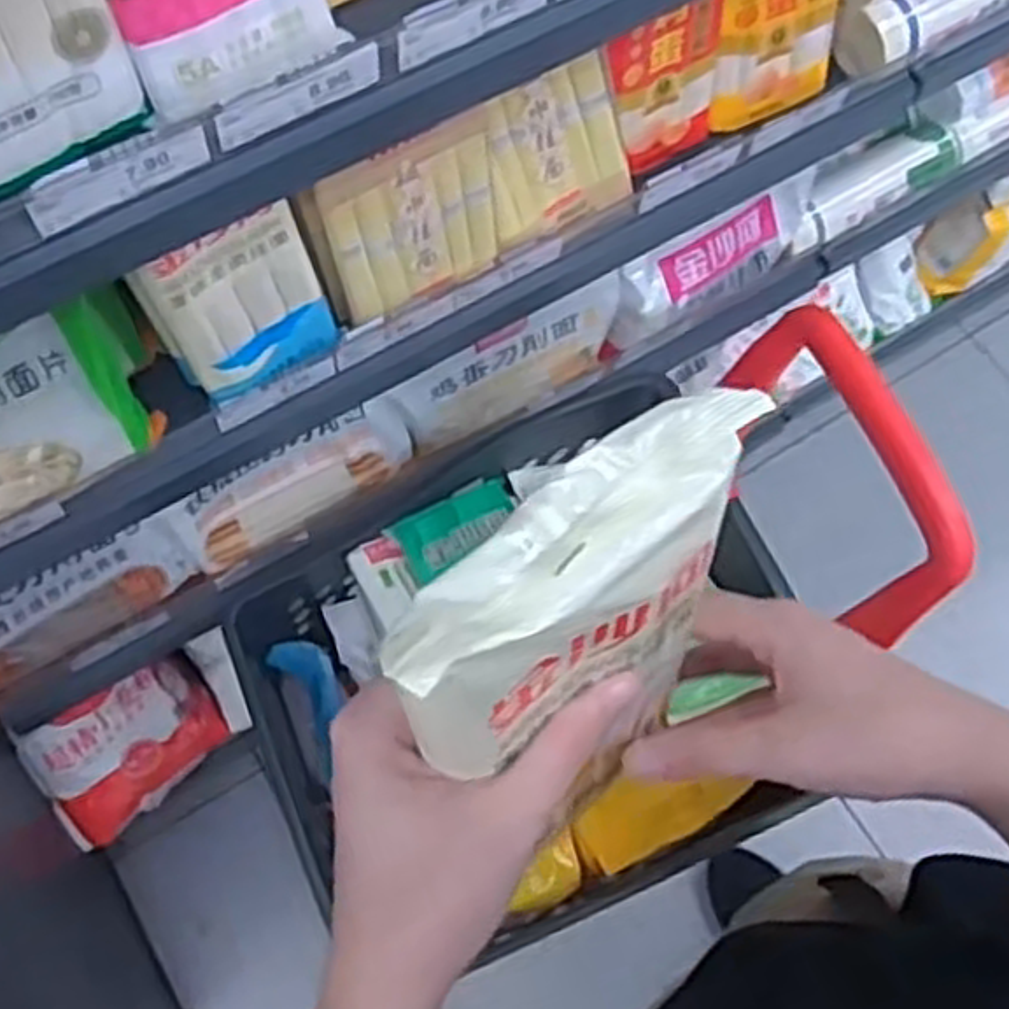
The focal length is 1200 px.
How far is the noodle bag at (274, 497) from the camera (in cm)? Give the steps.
Opposite edges: (186, 547), (409, 428)
True size ≈ 24.7 cm
Size in the image = sqrt((409 - 186)^2 + (547 - 428)^2) = 253 px
Distance = focal length * true size / size in the image = 1200 * 24.7 / 253 = 117.2 cm
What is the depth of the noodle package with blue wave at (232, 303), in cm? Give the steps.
Opposite edges: (161, 344), (317, 271)
True size ≈ 12.2 cm
Size in the image = sqrt((317 - 161)^2 + (344 - 271)^2) = 172 px
Distance = focal length * true size / size in the image = 1200 * 12.2 / 172 = 85.1 cm
